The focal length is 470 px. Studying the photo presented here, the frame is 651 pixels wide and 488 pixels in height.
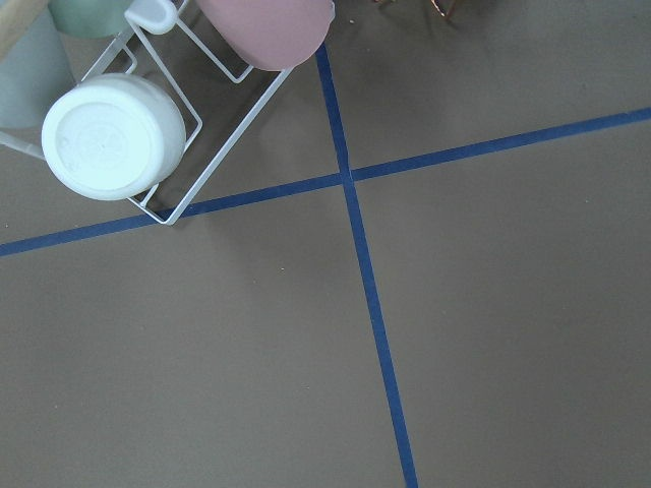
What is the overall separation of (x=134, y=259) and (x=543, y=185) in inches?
13.39

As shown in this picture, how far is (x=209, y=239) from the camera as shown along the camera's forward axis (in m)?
0.391

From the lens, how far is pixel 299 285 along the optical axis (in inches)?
15.25

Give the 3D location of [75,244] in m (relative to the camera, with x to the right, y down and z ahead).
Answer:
(-0.209, -0.002, 0.395)

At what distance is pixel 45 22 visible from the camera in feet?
0.911

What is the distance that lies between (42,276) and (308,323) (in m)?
0.226

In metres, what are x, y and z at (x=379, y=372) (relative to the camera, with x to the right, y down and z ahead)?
(0.044, 0.102, 0.383)

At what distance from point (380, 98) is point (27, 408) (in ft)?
1.280

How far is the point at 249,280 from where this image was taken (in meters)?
0.389

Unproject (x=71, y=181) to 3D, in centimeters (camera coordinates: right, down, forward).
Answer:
(-12.7, -3.3, 23.5)

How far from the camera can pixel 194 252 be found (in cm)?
39.1

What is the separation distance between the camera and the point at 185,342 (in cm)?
38.9

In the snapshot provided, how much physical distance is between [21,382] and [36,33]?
0.918 ft

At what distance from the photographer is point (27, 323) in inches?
15.52

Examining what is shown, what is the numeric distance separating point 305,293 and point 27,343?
236 millimetres

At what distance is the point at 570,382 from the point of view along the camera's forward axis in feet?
1.240

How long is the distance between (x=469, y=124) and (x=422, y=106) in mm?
41

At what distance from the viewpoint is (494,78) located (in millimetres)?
386
